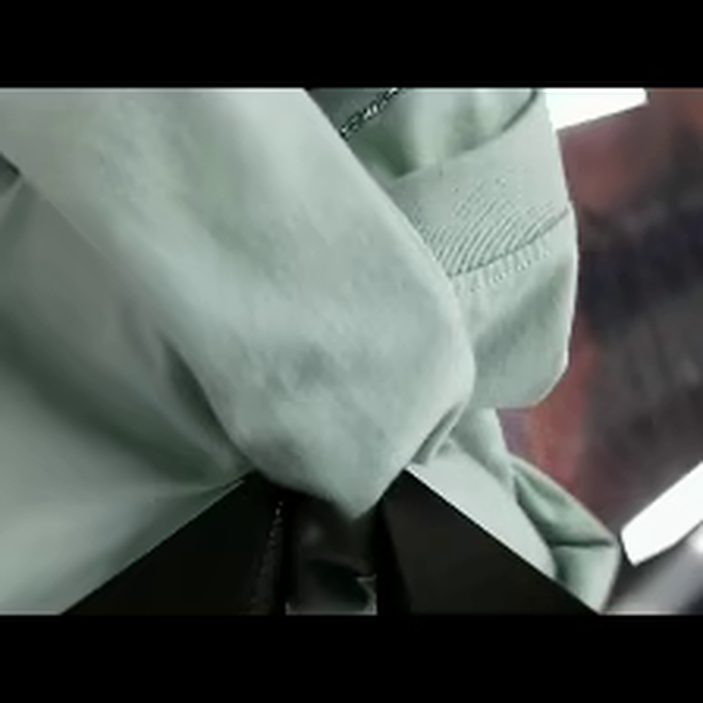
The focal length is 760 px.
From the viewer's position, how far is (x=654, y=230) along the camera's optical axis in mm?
576

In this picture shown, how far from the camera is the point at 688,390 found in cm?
59.1

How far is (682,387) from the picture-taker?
23.11 inches

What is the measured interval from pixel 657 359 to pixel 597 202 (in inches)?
5.13

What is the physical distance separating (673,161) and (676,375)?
0.17 meters

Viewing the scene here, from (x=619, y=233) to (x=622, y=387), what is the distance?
0.371 ft

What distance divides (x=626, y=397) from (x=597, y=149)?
181 mm

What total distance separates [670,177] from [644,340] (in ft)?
0.44

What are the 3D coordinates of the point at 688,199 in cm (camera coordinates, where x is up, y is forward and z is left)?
(13.1, 60.1, -28.8)

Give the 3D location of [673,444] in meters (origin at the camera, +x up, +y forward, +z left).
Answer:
(-0.062, 0.580, -0.266)

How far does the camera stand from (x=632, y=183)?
1.851 ft

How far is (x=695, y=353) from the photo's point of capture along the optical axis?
597mm

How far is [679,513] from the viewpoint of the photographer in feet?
1.91

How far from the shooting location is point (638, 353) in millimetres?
561

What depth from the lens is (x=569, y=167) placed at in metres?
0.52

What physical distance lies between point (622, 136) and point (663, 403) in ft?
0.67

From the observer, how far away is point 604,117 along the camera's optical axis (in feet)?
1.81

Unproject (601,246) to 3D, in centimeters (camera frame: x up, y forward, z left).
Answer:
(8.4, 54.2, -19.6)
